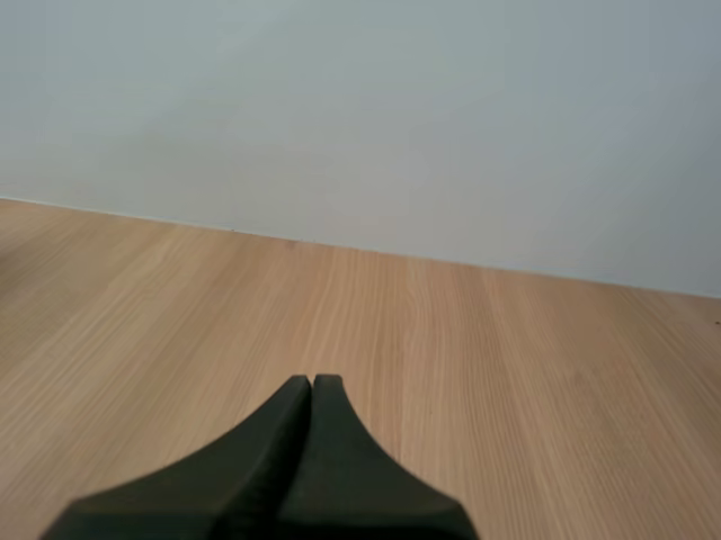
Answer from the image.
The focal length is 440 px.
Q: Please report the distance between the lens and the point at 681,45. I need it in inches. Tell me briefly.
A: The depth of the point at 681,45 is 14.4 in.
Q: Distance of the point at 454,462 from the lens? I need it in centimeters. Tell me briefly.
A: The point at 454,462 sits 26.5 cm from the camera.
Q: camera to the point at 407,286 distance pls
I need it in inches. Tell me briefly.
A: The point at 407,286 has a depth from the camera of 17.1 in.
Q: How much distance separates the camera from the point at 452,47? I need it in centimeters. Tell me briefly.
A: From the lens, the point at 452,47 is about 38.3 cm away.
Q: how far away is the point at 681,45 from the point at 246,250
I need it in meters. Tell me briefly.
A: The point at 246,250 and the point at 681,45 are 0.438 m apart.
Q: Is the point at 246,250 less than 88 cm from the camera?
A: Yes
